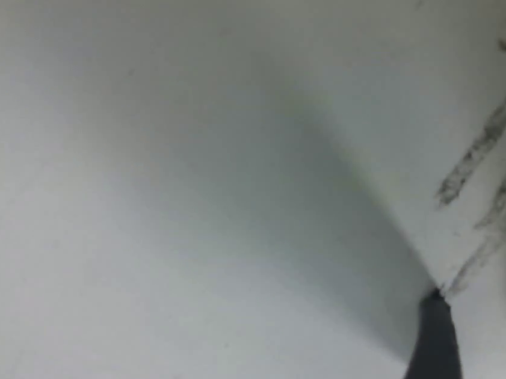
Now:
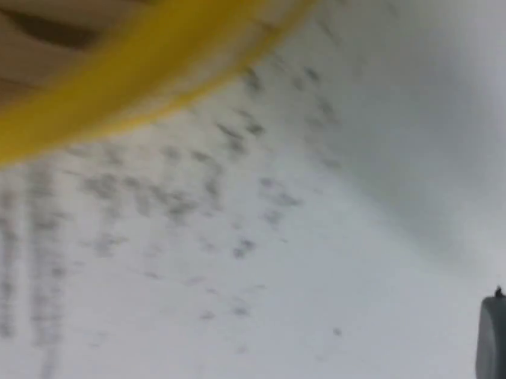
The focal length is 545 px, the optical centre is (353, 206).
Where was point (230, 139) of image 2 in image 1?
out of view
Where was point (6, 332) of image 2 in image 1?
[458, 199]
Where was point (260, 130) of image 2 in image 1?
out of view
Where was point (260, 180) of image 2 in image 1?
out of view
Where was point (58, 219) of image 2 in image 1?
out of view
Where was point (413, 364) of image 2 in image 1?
out of view
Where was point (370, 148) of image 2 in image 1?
out of view
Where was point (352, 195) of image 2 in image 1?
out of view
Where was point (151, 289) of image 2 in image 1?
out of view
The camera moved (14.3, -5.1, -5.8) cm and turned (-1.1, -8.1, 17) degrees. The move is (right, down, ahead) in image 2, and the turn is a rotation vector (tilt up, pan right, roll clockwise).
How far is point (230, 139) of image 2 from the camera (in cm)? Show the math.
Same point in image 1: out of view, so can't triangulate
Estimated depth ≈ 15.0 cm
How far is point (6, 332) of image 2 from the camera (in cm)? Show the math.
Same point in image 1: (458, 199)
Lens distortion: small
With the camera's turn undone = (458, 199) rotated by (1.1, 8.1, -17) degrees = (531, 145)
Shift in x = 531 - 6 = 525 px
Pixels from centre = 531 - 353 = 178 px
Depth = (focal length × move right - pixels from centre × move ahead) / shift = (545 × 14.3 - 178 × (-5.8)) / 525 = (7793.5 - (-1032.4)) / 525 = 8825.9 / 525 = 16.8 cm
